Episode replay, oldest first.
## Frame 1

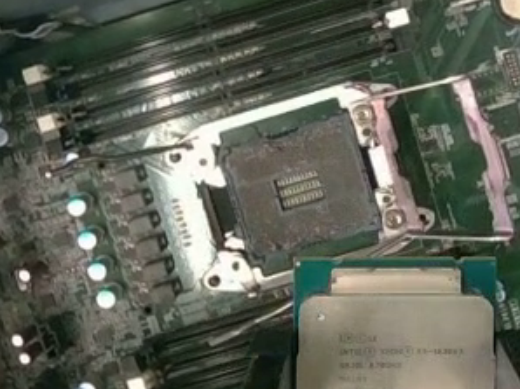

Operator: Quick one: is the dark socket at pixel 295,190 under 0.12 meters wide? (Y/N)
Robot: Y
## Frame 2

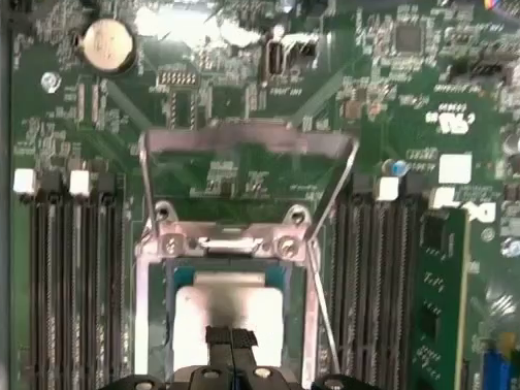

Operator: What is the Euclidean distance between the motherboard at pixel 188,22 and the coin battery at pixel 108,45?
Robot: Approx. 0.034 meters
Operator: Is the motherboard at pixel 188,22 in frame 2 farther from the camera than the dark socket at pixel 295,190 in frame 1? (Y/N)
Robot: N
